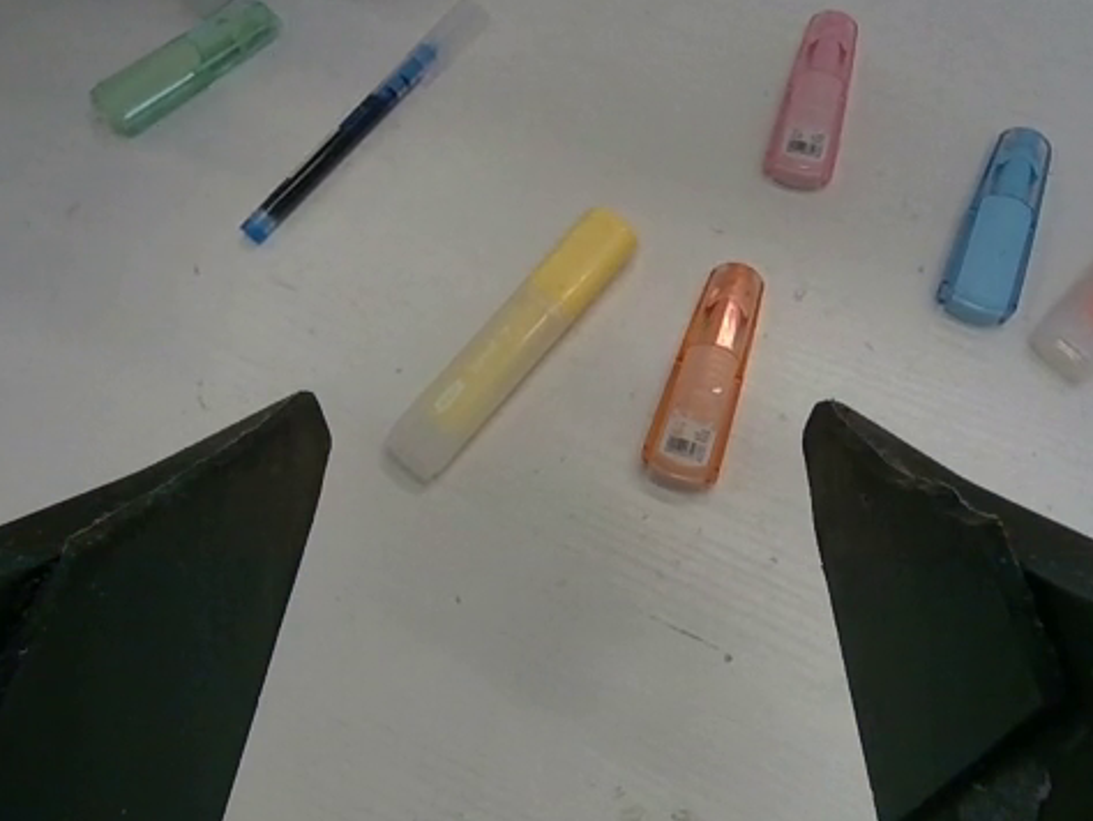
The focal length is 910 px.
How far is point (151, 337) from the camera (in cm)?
34.8
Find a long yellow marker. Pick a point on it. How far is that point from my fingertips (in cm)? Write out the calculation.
Where the fingertips would meet: at (561, 423), depth ~ 14.9 cm
Long yellow marker: at (510, 344), depth ~ 32.2 cm
Ahead = object depth - fingertip depth = 32.2 - 14.9 = 17.3 cm
Right of the fingertips ~ -2.6 cm
Down from the fingertips ~ -0.9 cm
Distance = sqrt(ahead**2 + right**2 + down**2) = sqrt(17.3**2 + (-2.6)**2 + (-0.9)**2) = 17.5 cm
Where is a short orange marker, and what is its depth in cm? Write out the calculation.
Position in the image: (704, 374)
Opposite edges: (674, 367), (744, 384)
Size in pixels = sqrt((744 - 674)**2 + (384 - 367)**2) = 72 px
True size ~ 2.5 cm
Distance = focal length * true size / size in pixels = 910 * 2.5 / 72 = 31.6 cm
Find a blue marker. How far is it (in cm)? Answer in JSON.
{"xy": [997, 224], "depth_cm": 33.1}
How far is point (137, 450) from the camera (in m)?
0.33
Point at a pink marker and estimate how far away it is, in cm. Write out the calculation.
Position in the image: (808, 100)
Opposite edges: (785, 91), (845, 108)
Size in pixels = sqrt((845 - 785)**2 + (108 - 91)**2) = 62 px
True size ~ 2.5 cm
Distance = focal length * true size / size in pixels = 910 * 2.5 / 62 = 36.7 cm
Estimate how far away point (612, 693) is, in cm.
28.7
